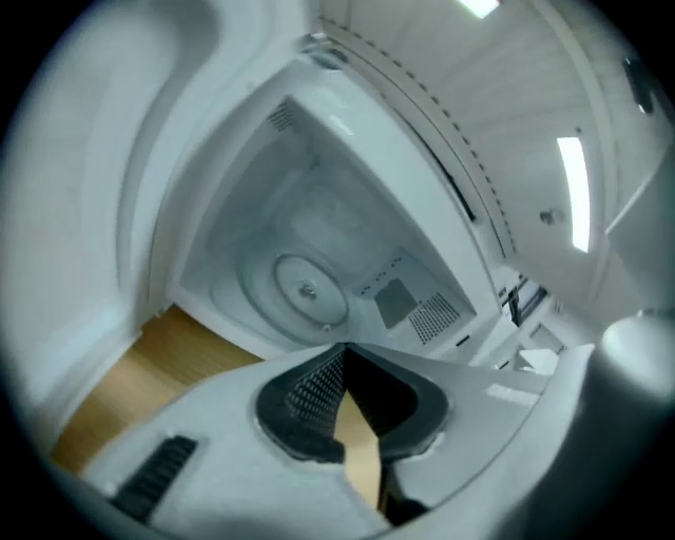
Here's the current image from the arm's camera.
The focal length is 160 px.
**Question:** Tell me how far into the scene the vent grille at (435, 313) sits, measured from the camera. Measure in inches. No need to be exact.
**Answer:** 8 inches, roughly.

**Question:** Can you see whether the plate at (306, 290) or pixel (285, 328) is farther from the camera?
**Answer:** That would be the plate at (306, 290).

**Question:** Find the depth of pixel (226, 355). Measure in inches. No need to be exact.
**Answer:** That's 5 inches.

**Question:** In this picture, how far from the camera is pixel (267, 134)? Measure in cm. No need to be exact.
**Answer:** It's about 9 centimetres away.

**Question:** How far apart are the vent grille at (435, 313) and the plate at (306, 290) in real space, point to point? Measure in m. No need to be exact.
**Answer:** It's about 0.22 metres.

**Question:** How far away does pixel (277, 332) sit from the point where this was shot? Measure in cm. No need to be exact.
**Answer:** Around 17 centimetres.

